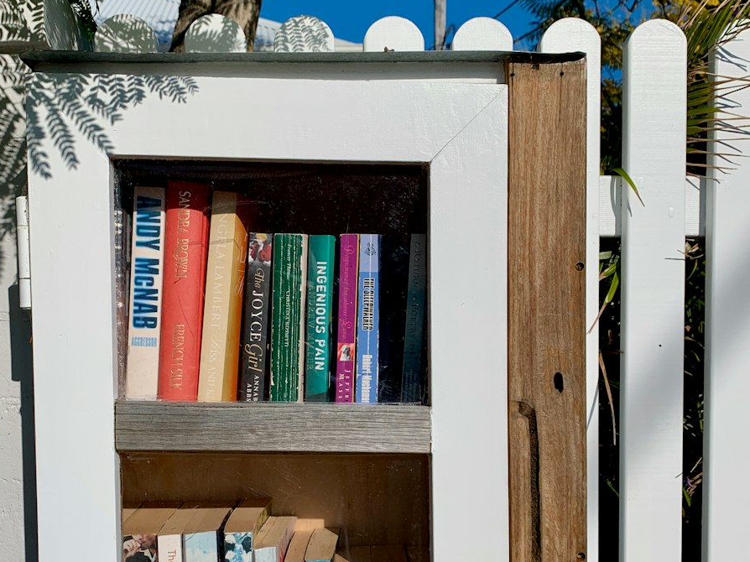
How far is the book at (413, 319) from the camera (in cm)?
80.0
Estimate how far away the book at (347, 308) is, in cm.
82.3
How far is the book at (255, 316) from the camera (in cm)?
82.3
